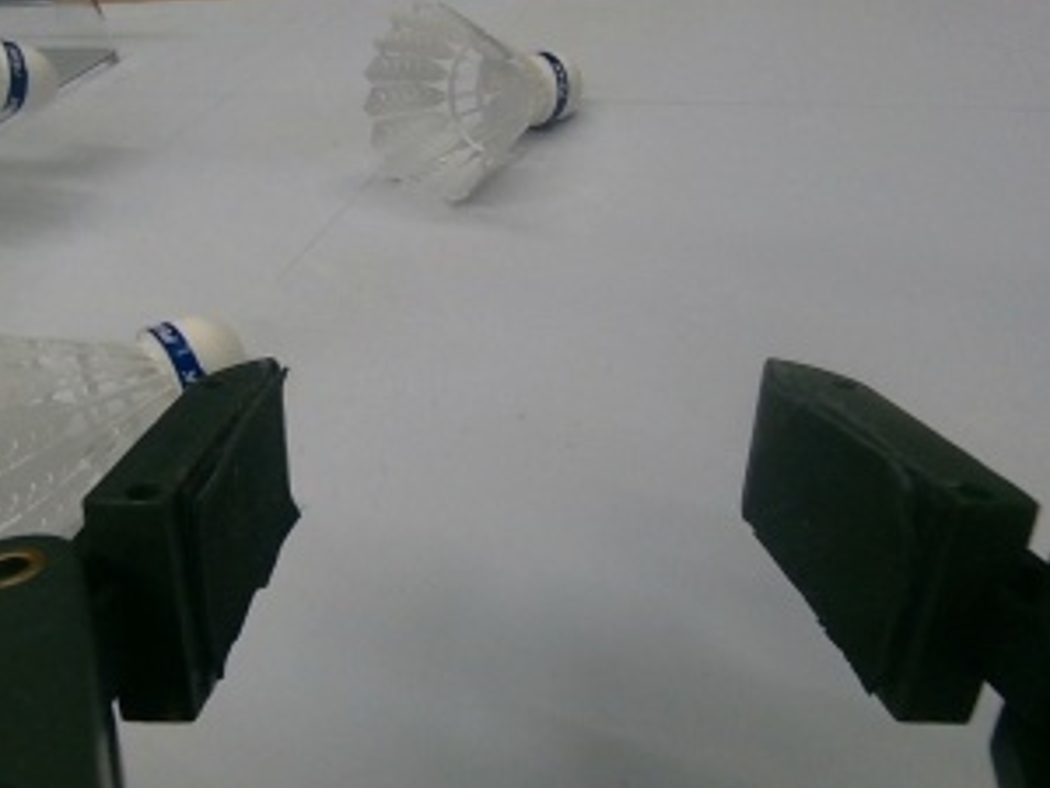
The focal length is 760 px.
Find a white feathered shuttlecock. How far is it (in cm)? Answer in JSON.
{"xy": [467, 92], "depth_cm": 26.0}
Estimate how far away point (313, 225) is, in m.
0.267
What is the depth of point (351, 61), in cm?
38.3
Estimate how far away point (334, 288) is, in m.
0.236
